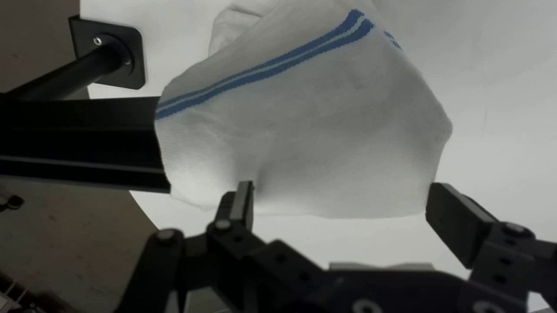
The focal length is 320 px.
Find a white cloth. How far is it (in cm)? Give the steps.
Position in the image: (304, 113)
Edges: (157, 109), (442, 109)
Span in pixels = 442 − 157 = 285 px
Real span ≈ 15.8 cm
Depth = focal length × real span / span in pixels = 320 × 15.8 / 285 = 17.7 cm
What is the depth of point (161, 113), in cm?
18.9
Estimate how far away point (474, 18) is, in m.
0.337
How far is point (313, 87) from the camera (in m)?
0.173
